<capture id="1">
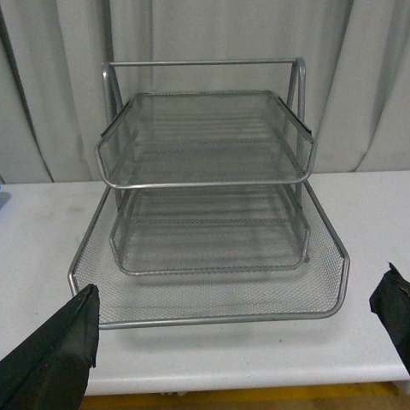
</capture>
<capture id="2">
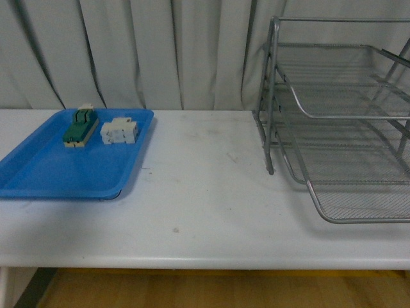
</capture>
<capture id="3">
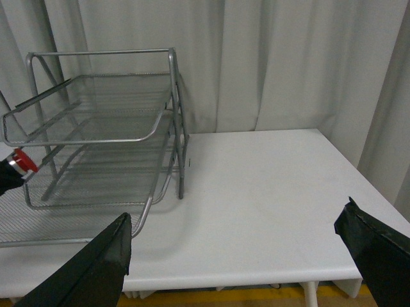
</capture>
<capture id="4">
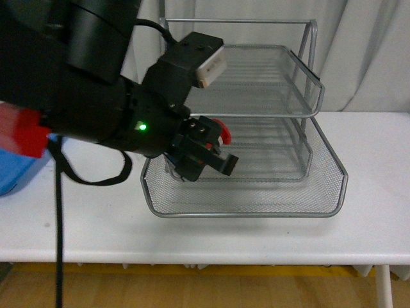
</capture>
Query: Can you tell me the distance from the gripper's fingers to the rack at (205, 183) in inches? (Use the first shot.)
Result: 11.3
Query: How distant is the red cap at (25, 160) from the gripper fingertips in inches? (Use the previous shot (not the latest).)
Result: 14.1
